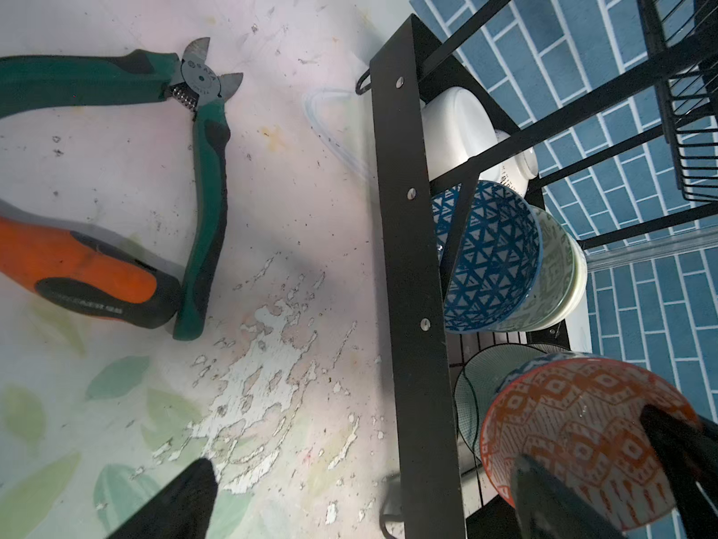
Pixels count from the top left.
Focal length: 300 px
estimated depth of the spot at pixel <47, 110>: 15.5 cm.
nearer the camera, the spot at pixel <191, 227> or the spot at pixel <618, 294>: The spot at pixel <191, 227>.
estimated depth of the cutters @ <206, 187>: 17.8 cm.
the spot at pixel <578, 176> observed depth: 65.6 cm.
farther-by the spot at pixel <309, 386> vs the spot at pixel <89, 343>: 6.7 cm.
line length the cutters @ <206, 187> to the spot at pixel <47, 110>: 7.4 cm.
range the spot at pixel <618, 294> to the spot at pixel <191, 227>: 98.1 cm.
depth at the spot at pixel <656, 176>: 61.9 cm.
